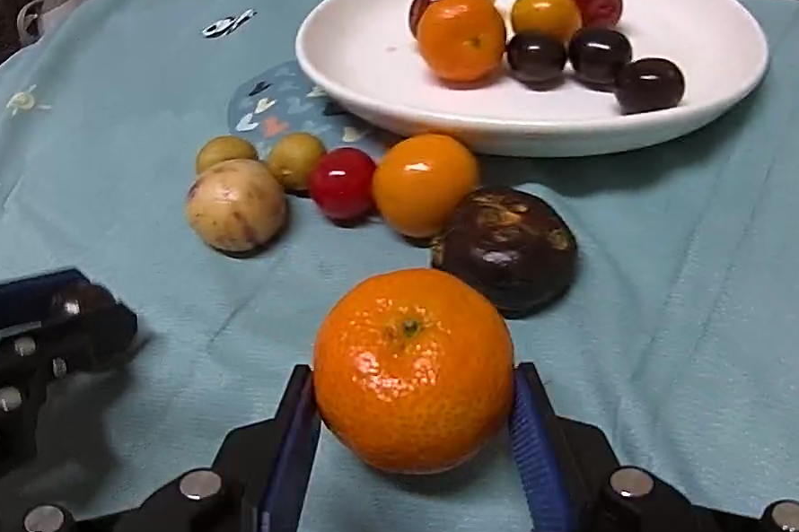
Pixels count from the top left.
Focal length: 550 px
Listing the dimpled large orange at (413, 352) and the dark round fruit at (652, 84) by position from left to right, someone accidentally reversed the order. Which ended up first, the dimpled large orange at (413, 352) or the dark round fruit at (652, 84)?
The dark round fruit.

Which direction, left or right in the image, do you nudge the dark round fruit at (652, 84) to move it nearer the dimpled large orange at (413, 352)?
Left.

